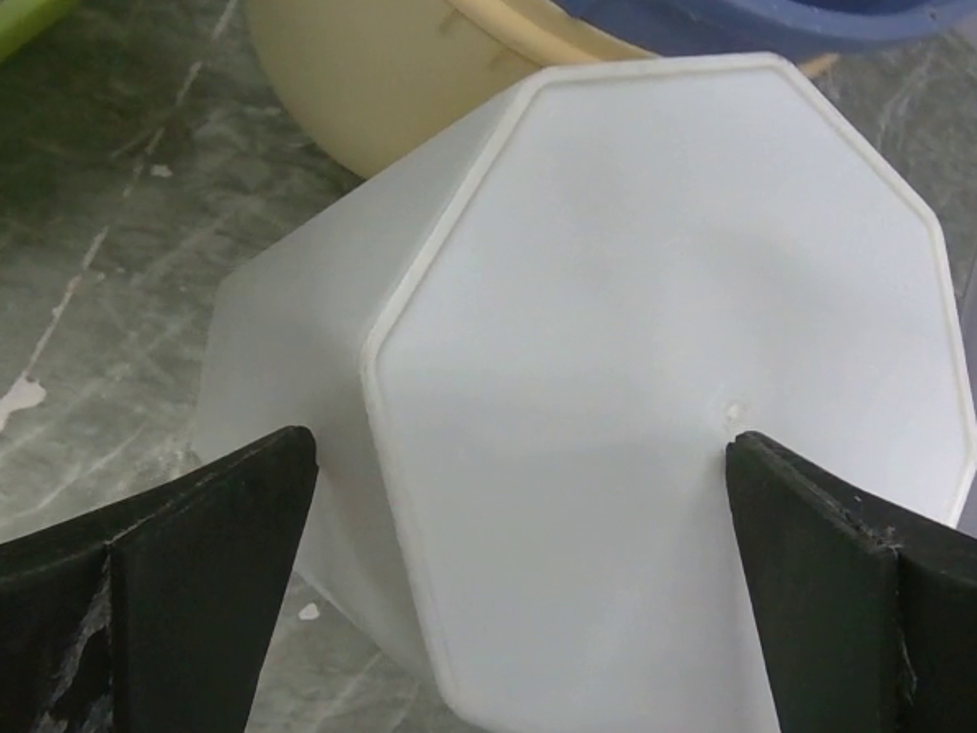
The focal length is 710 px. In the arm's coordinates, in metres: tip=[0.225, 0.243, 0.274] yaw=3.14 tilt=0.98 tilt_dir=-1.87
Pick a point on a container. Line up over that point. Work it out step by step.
Container: pixel (632, 278)
Where the gripper would land: (519, 447)
Gap right in the image: about 0.016 m
Gap up in the image: about 0.034 m
Image right, in the arm's axes = (cos(yaw), sin(yaw)) = (cos(3.14), sin(3.14)) = (-1.000, 0.002)
Image up, in the arm's axes = (-sin(yaw), cos(yaw)) = (-0.002, -1.000)
Move = gap right * image right + gap up * image up = 0.016 * (-1.000, 0.002) + 0.034 * (-0.002, -1.000) = (-0.016, -0.034) m
Target = tip + move = (0.225, 0.243) + (-0.016, -0.034) = (0.209, 0.209) m
Distance to move = sqrt((-0.016)^2 + (-0.034)^2) = 0.038 m
Lined up before the move (within 0.02 m)? 0.038 >= 0.02, so no
